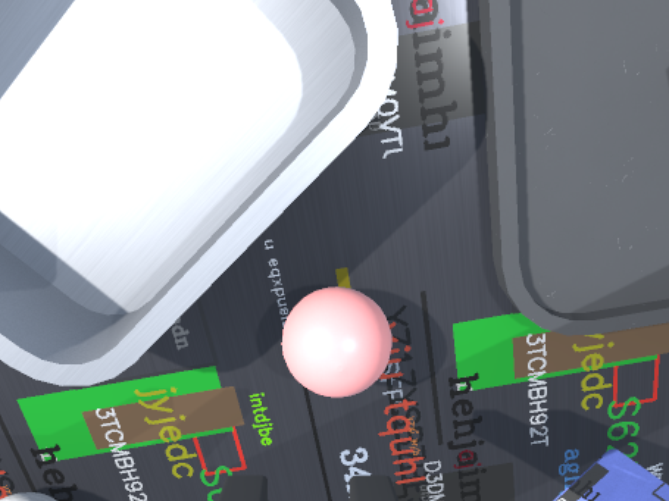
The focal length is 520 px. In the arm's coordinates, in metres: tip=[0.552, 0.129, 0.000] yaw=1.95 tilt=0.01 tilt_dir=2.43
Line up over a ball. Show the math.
Ball: at (337, 341)
Where the gripper would land: (308, 373)
Offset right in the picture ≈ 0.010 m
Offset up in the picture ≈ 0.013 m
Picture right, in the arm's axes = (cos(yaw), sin(yaw)) = (cos(1.95), sin(1.95)) = (-0.370, 0.929)
Picture up, in the arm's axes = (-sin(yaw), cos(yaw)) = (-0.929, -0.370)
Move = offset right × picture right + offset up × picture up = 0.010 × (-0.370, 0.929) + 0.013 × (-0.929, -0.370) = (-0.016, 0.004) m
New position = tip + move = (0.552, 0.129) + (-0.016, 0.004) = (0.536, 0.133) m
Distance to move = √((-0.016)² + 0.004²) = 0.016 m
Lined up to begin with (within 0.02 m)? 0.016 < 0.02, so yes
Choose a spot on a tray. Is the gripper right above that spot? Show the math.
Tray: at (97, 124)
Where the gripper would land: (308, 373)
Offset right in the picture ≈ -0.071 m
Offset up in the picture ≈ 0.078 m
Picture right, in the arm's axes = (cos(yaw), sin(yaw)) = (cos(1.95), sin(1.95)) = (-0.370, 0.929)
Picture up, in the arm's axes = (-sin(yaw), cos(yaw)) = (-0.929, -0.370)
Move = offset right × picture right + offset up × picture up = -0.071 × (-0.370, 0.929) + 0.078 × (-0.929, -0.370) = (-0.046, -0.095) m
New position = tip + move = (0.552, 0.129) + (-0.046, -0.095) = (0.506, 0.034) m
Distance to move = √((-0.046)² + (-0.095)²) = 0.106 m
Lined up (within 0.02 m)? 0.106 ≥ 0.02, so no
